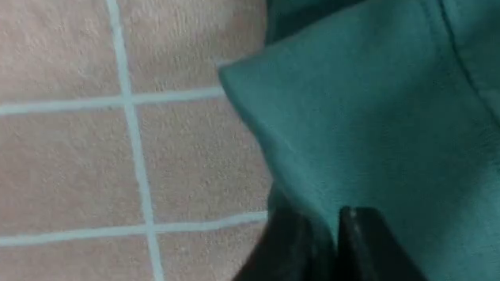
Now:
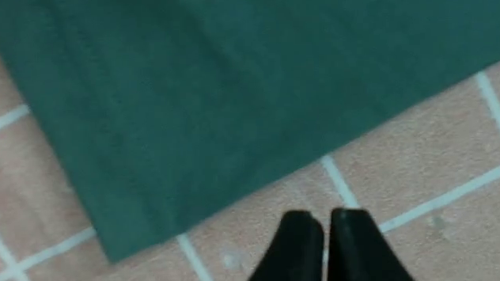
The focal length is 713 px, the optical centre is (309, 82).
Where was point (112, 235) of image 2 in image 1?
out of view
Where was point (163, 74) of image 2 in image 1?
out of view
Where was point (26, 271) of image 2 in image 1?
out of view
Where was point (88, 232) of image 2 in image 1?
out of view
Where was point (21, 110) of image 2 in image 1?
out of view
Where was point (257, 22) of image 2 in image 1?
out of view
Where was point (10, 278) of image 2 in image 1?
out of view
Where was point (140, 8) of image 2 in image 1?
out of view
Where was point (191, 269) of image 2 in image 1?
out of view
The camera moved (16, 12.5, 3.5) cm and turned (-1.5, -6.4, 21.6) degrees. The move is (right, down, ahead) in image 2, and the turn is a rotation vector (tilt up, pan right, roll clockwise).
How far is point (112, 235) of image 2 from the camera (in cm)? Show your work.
In image 1: out of view, so can't triangulate
Depth by eye ≈ 20.6 cm
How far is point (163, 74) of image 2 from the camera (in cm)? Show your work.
In image 1: out of view, so can't triangulate
Depth by eye ≈ 19.6 cm
